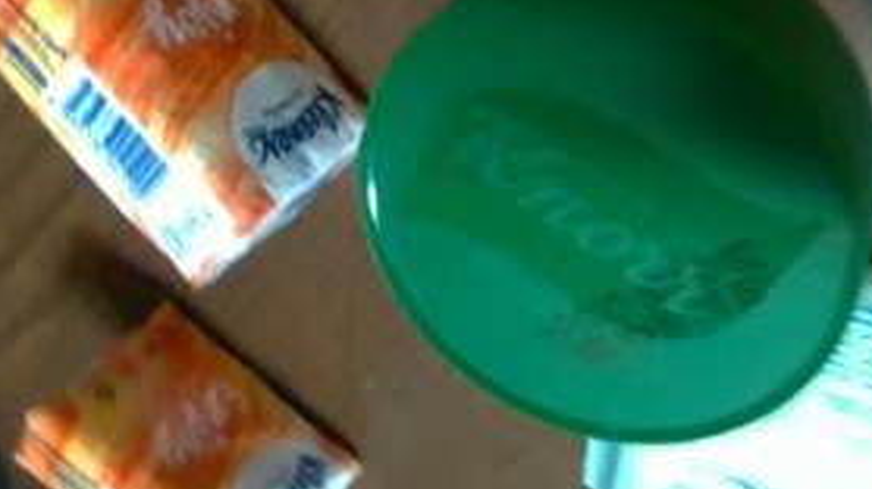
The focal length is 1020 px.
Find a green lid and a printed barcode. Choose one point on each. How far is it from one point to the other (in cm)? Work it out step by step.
Green lid: pixel (625, 130), depth: about 11.8 cm
Printed barcode: pixel (89, 108), depth: about 19.9 cm
Difference across the image: about 9.6 cm
Depth difference = 19.9 - 11.8 = 8.1 cm
Distance = sqrt(difference across the image^2 + depth difference^2) = sqrt(9.6^2 + 8.1^2) = 12.6 cm
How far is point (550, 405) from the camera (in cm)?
14.0
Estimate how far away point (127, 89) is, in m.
0.195
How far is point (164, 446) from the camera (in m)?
0.257
